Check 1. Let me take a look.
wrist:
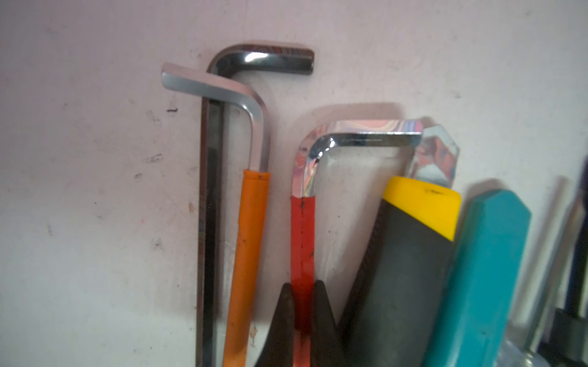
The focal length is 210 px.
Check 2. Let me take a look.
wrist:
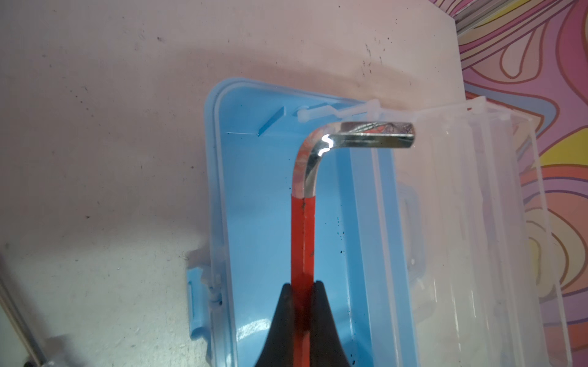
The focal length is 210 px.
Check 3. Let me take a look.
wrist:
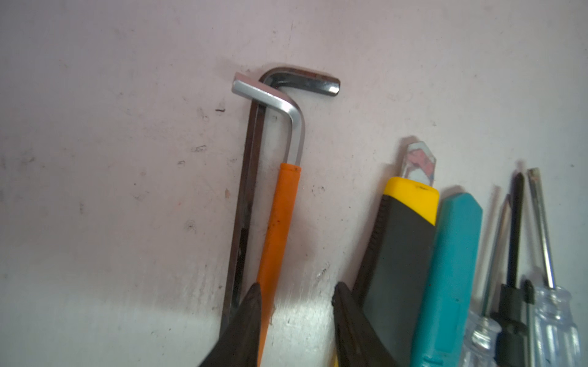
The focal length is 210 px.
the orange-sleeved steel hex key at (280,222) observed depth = 10.6 cm
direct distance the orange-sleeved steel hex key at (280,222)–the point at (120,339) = 10.1 cm
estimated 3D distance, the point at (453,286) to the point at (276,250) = 10.1 cm
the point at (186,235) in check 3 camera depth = 11.0 cm
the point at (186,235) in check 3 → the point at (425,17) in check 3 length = 18.3 cm
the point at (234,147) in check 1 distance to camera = 9.4 cm
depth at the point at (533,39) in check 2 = 40.7 cm
